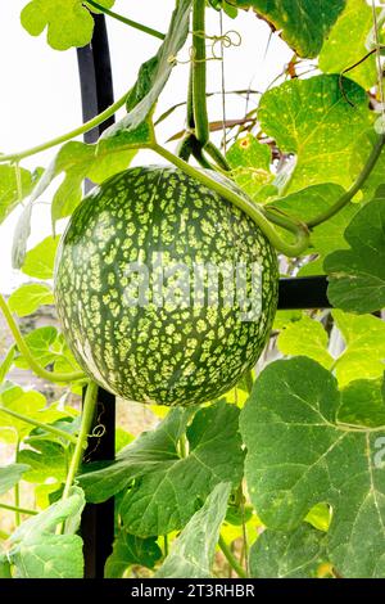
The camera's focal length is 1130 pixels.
Looking at the black metal pole located at column 104, row 408 and the green squash fruit, the one further back is the black metal pole.
Seen from the camera, the fruit stem located at column 245, row 207 lies at a depth of 966 mm.
Seen from the camera, the sunlit leaf located at column 316, row 126 lies at a depth of 1131 mm.
The 3D distance between the sunlit leaf located at column 316, row 126 and the large lobed leaf located at column 171, row 470 comes to 370 mm.
